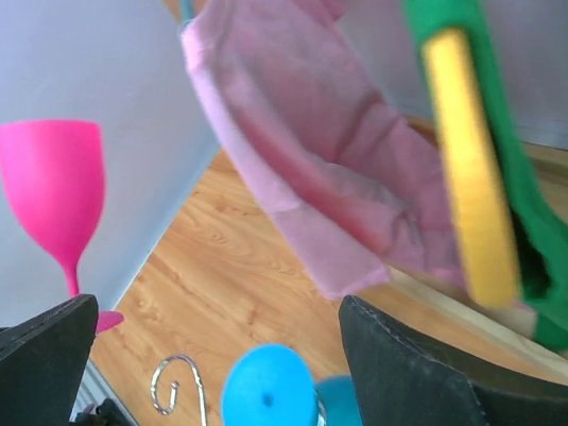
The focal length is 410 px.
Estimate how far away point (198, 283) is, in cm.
81.3
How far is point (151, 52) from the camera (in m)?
0.811
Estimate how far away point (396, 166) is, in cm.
51.7
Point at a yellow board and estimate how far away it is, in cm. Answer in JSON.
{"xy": [482, 218], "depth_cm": 14.1}
